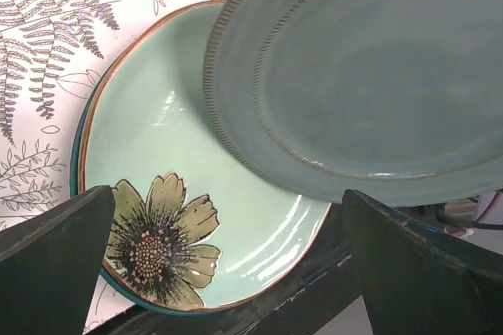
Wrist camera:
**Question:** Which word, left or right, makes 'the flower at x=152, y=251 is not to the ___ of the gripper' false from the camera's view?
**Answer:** left

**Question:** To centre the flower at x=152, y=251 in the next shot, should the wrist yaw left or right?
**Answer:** left

